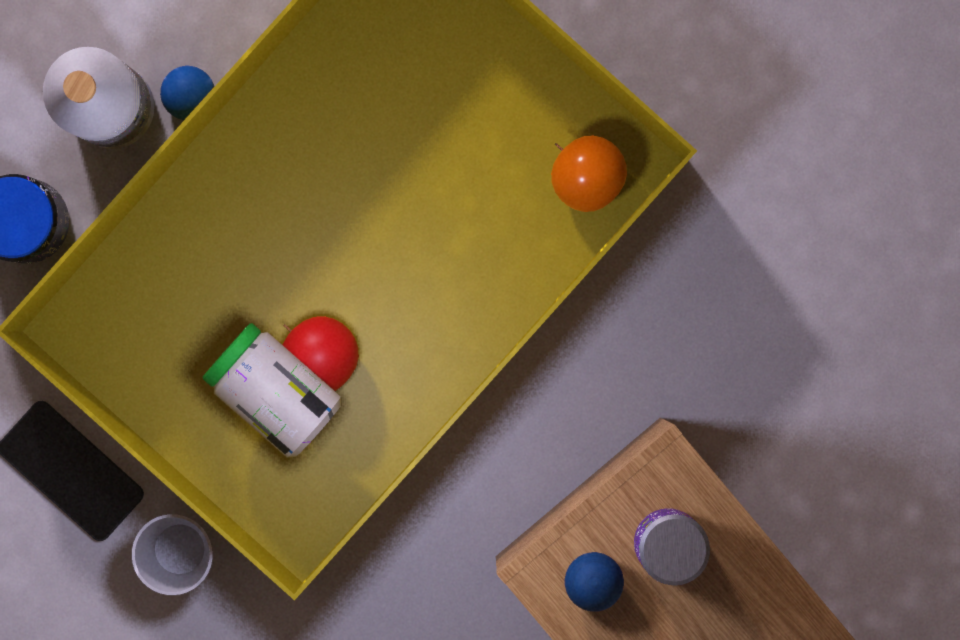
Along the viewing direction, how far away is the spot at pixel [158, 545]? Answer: Around 3.74 m
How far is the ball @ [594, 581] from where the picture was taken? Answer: Around 3.40 m
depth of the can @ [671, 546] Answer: Around 3.34 m
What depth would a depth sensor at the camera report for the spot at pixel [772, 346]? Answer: Around 3.74 m
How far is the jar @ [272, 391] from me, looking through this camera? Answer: Around 3.59 m
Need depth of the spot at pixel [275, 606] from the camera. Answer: Around 3.74 m
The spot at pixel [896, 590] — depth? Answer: Around 3.74 m
